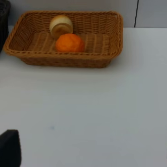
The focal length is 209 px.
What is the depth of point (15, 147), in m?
0.11
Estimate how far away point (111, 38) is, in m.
0.60
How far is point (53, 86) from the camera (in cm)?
52.1
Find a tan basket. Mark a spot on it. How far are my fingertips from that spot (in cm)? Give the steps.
Where the fingertips would meet: pixel (94, 138), depth ~ 12.0 cm
Tan basket: pixel (63, 62), depth ~ 53.9 cm
Ahead = object depth - fingertip depth = 53.9 - 12.0 = 41.9 cm
Right of the fingertips ~ -6.4 cm
Down from the fingertips ~ -8.8 cm
Distance = sqrt(ahead**2 + right**2 + down**2) = sqrt(41.9**2 + (-6.4)**2 + (-8.8)**2) = 43.3 cm
